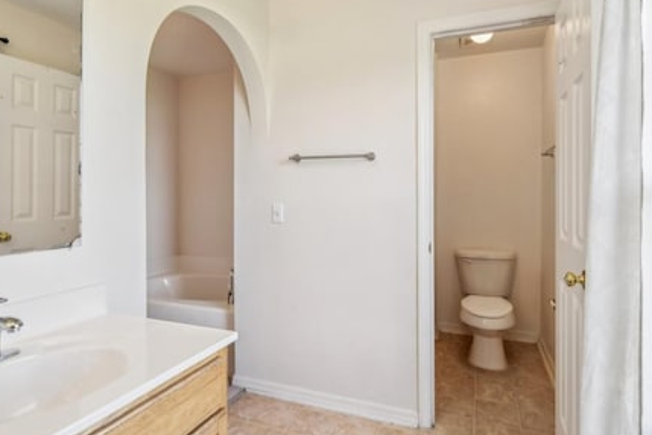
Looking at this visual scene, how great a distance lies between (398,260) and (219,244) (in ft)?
6.46

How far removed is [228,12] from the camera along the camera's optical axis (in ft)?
6.37

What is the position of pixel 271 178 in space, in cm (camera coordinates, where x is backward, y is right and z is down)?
(-233, -32, -23)

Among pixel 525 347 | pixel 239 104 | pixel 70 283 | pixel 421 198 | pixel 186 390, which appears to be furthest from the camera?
pixel 525 347

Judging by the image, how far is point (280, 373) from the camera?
2.37 m

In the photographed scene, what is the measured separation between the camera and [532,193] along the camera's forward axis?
3170mm

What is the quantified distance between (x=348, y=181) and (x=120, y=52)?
4.03 ft

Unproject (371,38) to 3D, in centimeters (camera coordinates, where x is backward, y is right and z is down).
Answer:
(-209, 25, -97)

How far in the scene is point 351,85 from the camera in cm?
214

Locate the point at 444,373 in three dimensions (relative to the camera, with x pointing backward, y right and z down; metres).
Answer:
(-2.69, 0.80, 1.04)

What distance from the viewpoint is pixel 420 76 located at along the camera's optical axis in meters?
2.00

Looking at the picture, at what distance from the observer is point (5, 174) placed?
1.09 meters

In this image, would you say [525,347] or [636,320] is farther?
[525,347]

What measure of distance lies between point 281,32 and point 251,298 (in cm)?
160

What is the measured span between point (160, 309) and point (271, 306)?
746 mm

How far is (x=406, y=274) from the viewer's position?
6.84ft

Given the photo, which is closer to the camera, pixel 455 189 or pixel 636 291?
pixel 636 291

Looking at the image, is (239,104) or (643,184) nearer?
(643,184)

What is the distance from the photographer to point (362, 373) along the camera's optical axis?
7.21 feet

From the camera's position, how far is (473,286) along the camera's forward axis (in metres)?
3.14

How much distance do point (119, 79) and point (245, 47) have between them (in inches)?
36.0

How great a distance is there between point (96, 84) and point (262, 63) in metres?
1.12

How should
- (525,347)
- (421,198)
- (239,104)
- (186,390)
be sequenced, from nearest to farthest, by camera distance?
(186,390)
(421,198)
(239,104)
(525,347)
